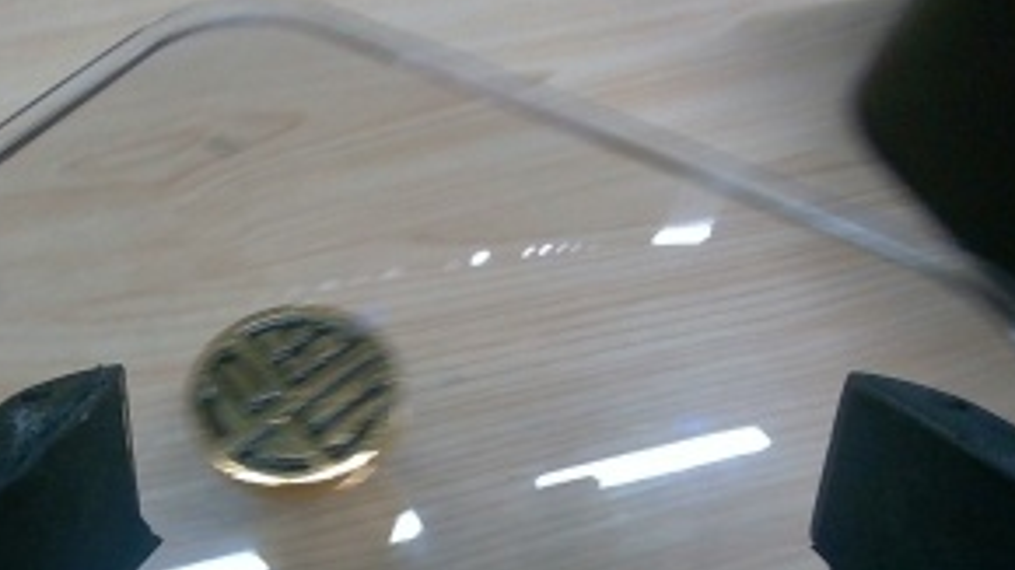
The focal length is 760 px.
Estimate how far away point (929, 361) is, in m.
0.16
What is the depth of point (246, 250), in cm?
17.9
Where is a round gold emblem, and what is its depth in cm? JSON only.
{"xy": [299, 393], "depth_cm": 11.8}
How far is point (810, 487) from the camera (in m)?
0.15
